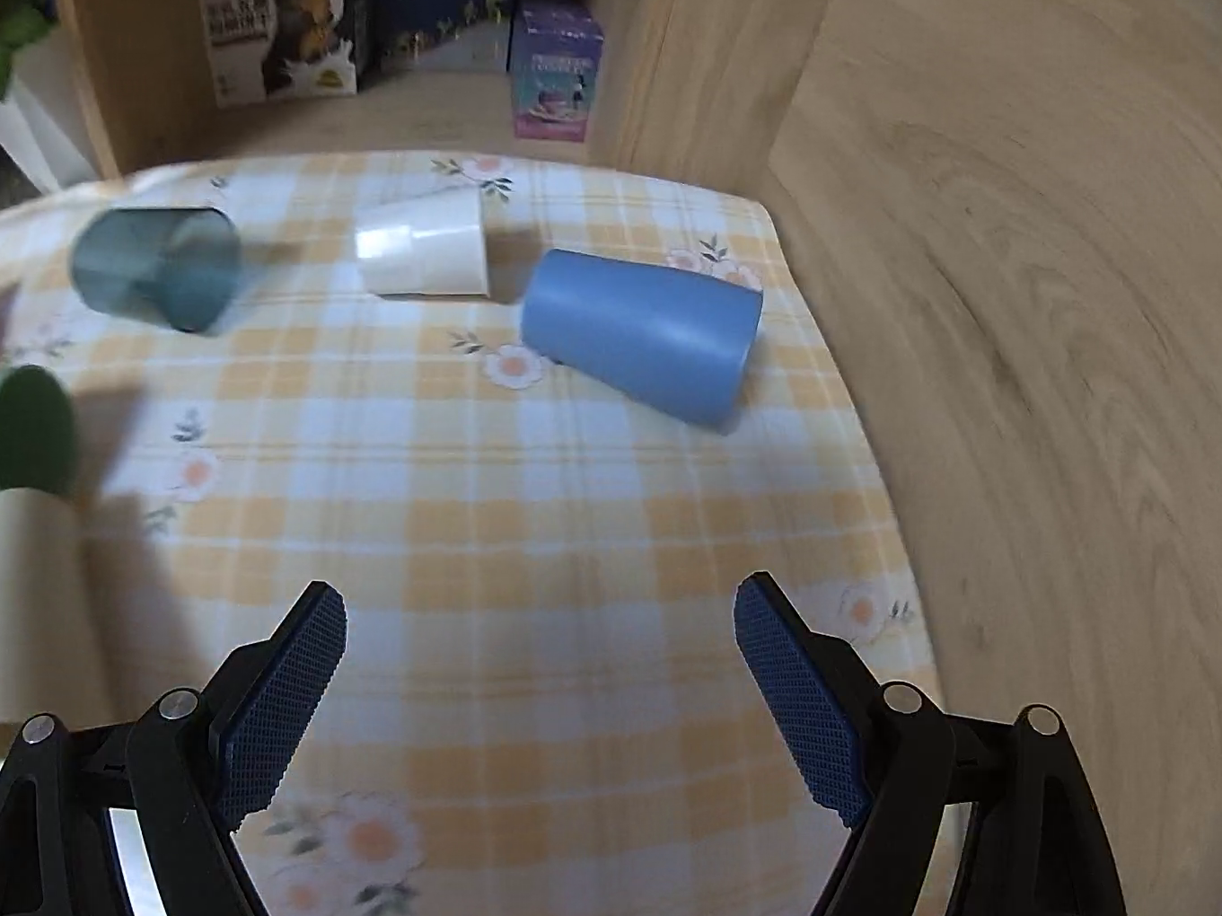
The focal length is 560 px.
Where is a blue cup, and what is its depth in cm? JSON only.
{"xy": [666, 336], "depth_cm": 23.5}
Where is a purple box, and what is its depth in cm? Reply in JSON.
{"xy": [556, 36], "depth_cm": 37.5}
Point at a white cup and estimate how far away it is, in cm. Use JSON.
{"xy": [426, 243], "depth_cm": 26.0}
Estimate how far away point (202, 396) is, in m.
0.249
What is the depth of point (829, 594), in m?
0.233
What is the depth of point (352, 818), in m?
0.162
